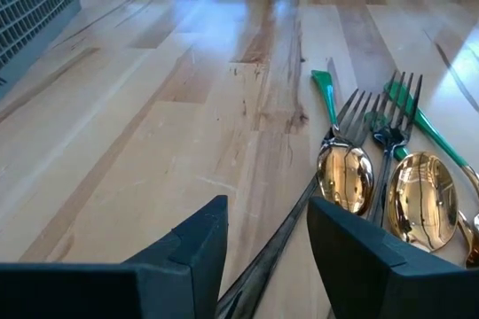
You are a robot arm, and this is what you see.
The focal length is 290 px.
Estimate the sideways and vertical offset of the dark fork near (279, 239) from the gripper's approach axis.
Right: 1.3 cm; down: 3.5 cm

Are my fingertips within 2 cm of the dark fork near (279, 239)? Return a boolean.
False

